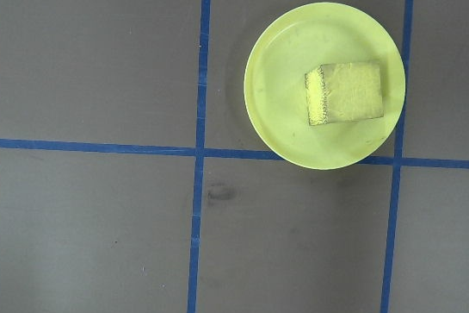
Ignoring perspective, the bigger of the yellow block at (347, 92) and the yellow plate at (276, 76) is the yellow plate.
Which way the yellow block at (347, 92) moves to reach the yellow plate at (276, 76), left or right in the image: left.
